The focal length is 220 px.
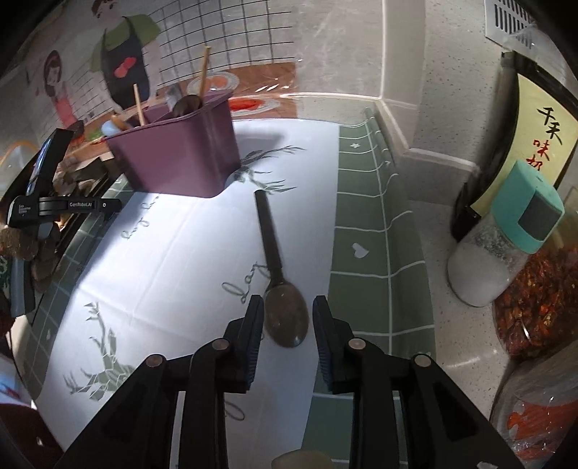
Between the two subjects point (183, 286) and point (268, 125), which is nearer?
point (183, 286)

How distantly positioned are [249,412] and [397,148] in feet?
0.876

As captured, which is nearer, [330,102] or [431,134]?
[431,134]

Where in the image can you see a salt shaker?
(500, 240)

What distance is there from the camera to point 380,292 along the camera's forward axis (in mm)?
158

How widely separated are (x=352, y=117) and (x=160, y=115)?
0.312 m

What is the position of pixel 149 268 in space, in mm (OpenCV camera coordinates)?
(-140, 23, 192)

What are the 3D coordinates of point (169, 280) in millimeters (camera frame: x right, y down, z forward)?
(-108, 32, 182)

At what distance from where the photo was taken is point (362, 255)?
0.596ft

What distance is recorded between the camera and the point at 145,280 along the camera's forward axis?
18.3 cm

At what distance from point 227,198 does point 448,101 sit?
0.258m

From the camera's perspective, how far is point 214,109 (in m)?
0.190

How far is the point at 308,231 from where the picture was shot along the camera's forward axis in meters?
0.202

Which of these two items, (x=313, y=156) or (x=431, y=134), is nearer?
(x=431, y=134)

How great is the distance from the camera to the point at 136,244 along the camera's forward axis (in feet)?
0.705

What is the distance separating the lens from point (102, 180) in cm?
31.6

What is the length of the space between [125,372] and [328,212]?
0.242 meters

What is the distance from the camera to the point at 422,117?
6.21 inches

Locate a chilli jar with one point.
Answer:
(538, 303)
